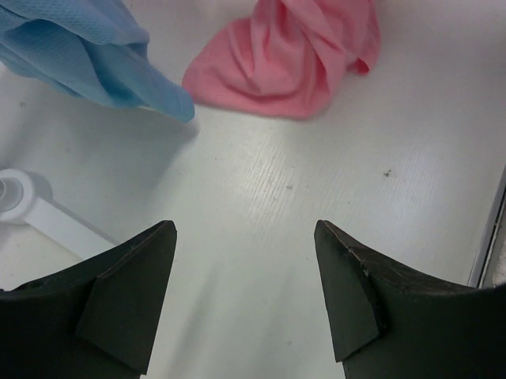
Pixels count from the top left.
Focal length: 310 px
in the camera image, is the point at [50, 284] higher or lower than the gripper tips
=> Lower.
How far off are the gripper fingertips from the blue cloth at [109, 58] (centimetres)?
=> Roughly 14.8 cm.
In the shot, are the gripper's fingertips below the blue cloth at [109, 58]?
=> Yes.
